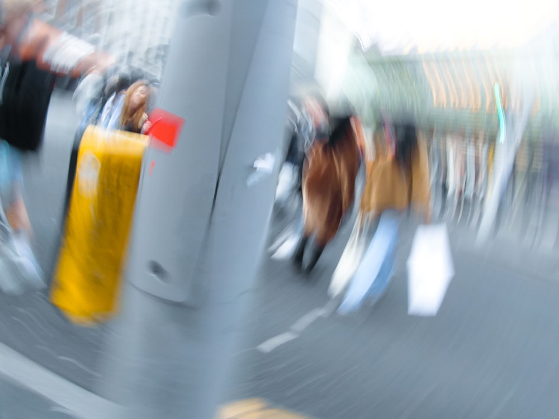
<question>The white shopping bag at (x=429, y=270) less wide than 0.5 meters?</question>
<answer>yes</answer>
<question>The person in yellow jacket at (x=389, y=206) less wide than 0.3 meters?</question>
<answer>no</answer>
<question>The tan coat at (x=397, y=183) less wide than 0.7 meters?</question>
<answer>yes</answer>
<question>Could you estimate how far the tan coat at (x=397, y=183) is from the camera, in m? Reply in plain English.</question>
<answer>Relative to the camera, the tan coat at (x=397, y=183) sits at a depth of 4.413 meters.</answer>
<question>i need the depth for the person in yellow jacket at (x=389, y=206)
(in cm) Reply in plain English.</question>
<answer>Measured from the camera, the person in yellow jacket at (x=389, y=206) is 452.9 centimeters away.</answer>
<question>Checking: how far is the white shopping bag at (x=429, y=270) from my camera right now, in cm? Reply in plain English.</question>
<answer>The white shopping bag at (x=429, y=270) has a depth from the camera of 465.8 centimeters.</answer>
